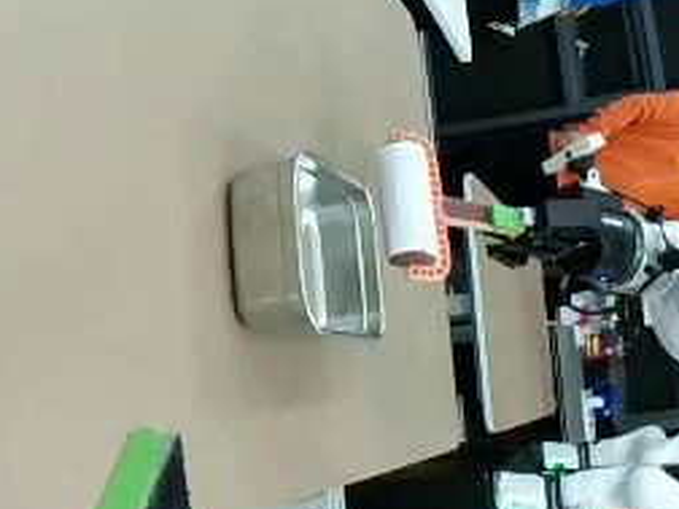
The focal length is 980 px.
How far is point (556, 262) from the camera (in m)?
0.951
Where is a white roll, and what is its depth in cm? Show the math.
Pixel: (405, 176)
Edge pixels: (402, 140), (413, 264)
Apparent span = sqrt((413 - 402)^2 + (264 - 140)^2) = 124 px
True span: about 10.7 cm
Distance = focal length * true span / apparent span = 980 * 10.7 / 124 = 84.6 cm
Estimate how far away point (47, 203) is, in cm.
44.6
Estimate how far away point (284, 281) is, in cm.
62.7
